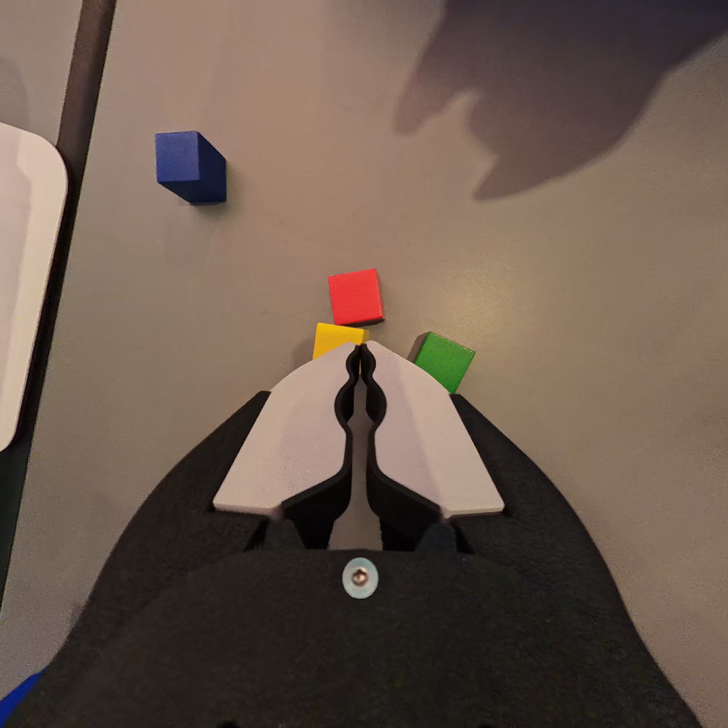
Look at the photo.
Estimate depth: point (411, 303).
0.178 meters
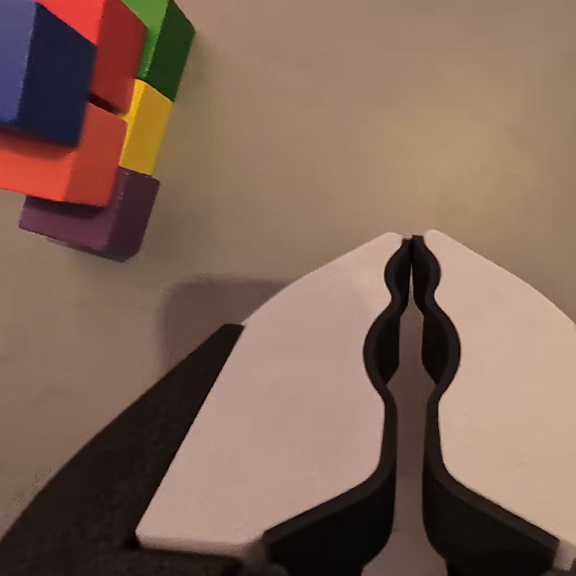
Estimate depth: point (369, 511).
0.070 meters
